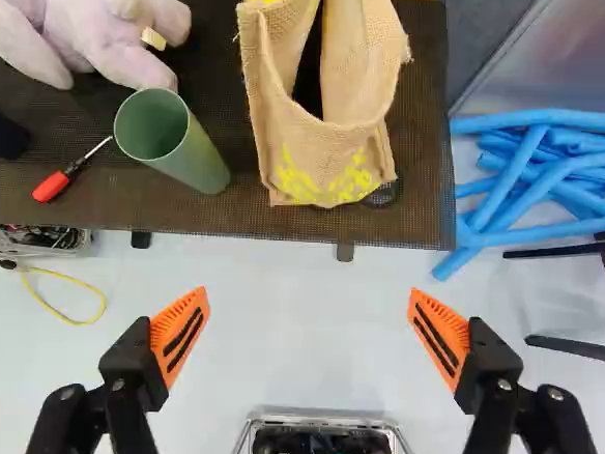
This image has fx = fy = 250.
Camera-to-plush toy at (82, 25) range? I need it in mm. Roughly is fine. 378
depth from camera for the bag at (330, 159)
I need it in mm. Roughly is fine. 158
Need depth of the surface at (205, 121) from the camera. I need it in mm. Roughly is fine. 468
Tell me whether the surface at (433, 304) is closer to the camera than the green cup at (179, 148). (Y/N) Y
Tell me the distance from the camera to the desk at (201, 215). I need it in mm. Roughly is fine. 439
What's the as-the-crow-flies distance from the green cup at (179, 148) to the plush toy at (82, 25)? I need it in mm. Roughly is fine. 297
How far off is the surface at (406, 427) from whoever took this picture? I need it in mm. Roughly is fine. 888
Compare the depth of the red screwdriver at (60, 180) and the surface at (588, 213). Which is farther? surface at (588, 213)
